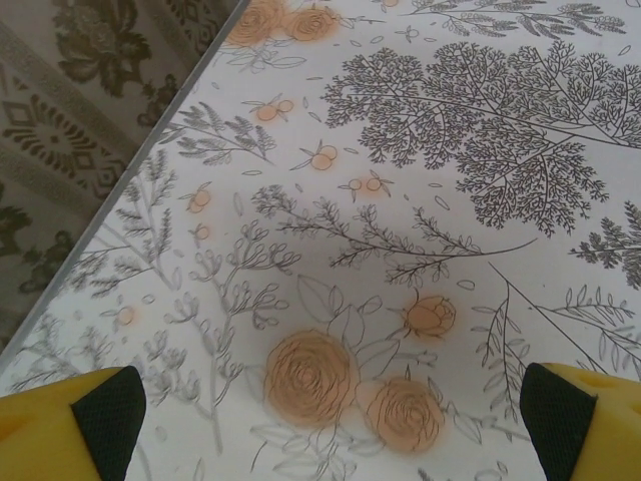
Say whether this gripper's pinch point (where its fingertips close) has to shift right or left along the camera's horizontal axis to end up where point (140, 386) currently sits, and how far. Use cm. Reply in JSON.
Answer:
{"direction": "left", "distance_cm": 4.6}

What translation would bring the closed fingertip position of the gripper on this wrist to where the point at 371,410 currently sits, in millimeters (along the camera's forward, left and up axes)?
(59, -17, -32)

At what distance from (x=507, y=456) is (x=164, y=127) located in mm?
237

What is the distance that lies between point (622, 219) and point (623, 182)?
0.69 inches

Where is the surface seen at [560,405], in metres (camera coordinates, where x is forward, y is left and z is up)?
(0.079, -0.049, -0.034)

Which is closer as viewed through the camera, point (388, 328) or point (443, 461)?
point (443, 461)

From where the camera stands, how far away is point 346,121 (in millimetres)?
206

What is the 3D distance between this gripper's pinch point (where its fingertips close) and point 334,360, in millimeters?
71

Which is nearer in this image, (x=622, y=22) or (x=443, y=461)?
(x=443, y=461)

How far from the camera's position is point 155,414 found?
17.0cm

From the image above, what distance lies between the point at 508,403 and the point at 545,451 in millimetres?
63

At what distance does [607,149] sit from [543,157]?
2.6 cm

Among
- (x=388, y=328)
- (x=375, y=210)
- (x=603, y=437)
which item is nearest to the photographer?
(x=603, y=437)

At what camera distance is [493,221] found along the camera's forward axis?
0.557 ft

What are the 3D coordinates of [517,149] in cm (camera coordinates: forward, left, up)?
(17.9, -9.0, 4.2)

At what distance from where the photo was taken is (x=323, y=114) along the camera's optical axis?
211 mm

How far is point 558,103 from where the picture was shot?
0.18 metres

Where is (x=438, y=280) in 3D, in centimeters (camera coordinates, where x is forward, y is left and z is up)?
(16.6, -4.9, -1.7)

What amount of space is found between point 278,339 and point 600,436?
0.406ft

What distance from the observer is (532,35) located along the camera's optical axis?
0.20 meters

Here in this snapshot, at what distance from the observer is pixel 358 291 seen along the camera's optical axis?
0.562 ft

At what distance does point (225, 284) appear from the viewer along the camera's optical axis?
0.19m

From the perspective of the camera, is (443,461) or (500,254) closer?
(443,461)

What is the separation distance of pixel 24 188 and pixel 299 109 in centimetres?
16.8

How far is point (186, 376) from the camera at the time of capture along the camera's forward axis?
174mm

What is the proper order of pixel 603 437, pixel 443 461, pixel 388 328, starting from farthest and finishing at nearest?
1. pixel 388 328
2. pixel 443 461
3. pixel 603 437

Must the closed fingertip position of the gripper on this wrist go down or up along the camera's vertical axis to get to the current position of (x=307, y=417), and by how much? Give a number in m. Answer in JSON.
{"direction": "down", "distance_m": 0.037}
